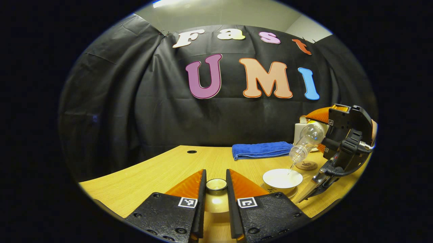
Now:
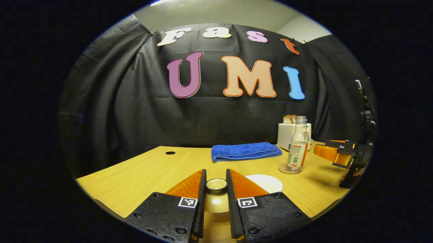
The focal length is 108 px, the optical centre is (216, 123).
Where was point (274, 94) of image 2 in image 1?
[290, 95]
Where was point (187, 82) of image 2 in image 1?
[208, 84]
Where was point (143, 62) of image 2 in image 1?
[161, 63]
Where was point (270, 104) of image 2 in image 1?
[287, 104]
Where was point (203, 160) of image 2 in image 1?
[225, 158]
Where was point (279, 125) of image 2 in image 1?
[296, 124]
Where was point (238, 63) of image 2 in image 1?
[255, 65]
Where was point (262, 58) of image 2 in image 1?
[277, 59]
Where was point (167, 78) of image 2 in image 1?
[187, 80]
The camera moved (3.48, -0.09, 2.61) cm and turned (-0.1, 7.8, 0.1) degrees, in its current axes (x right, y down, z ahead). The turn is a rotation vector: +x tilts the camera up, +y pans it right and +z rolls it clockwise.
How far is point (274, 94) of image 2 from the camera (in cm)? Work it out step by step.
Same point in image 1: (290, 95)
Lens distortion: too large to triangulate
Estimated depth ≈ 60.3 cm
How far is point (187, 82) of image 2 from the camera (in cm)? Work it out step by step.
Same point in image 1: (208, 84)
Lens distortion: too large to triangulate
Estimated depth ≈ 59.7 cm
